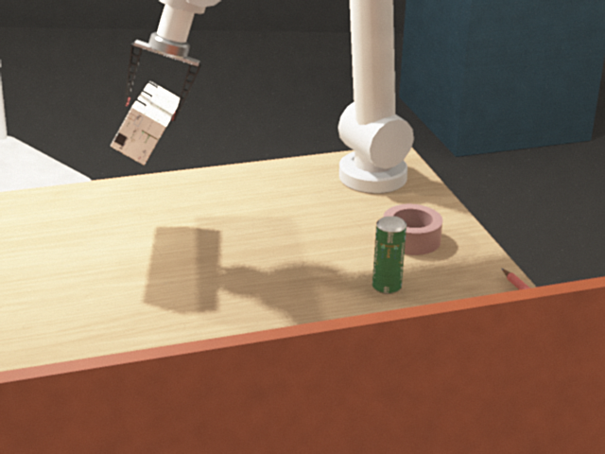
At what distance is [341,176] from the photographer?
2.484 meters

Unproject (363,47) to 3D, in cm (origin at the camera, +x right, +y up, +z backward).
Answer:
(11.8, 34.7, -231.9)

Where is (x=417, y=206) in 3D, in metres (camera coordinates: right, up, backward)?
(0.222, 0.039, -2.310)

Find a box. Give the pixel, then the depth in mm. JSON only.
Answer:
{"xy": [146, 123], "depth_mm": 2056}

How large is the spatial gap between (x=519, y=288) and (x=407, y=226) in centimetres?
28.2

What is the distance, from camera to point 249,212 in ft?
7.780

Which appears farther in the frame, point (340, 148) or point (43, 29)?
point (43, 29)

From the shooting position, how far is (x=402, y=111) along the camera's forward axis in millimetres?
4732

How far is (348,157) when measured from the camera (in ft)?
8.260

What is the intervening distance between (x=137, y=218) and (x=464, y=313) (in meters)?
1.084

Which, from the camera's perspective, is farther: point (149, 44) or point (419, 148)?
point (419, 148)

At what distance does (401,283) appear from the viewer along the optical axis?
212.6 cm

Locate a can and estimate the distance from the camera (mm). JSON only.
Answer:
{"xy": [388, 254], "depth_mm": 2079}

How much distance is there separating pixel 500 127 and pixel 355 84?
208.8 centimetres

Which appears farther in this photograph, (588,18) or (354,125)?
(588,18)

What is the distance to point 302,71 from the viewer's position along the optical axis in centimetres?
506.2

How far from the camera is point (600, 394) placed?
4.996 feet

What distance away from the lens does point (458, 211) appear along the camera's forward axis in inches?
94.40

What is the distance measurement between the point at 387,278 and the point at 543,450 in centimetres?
61.8
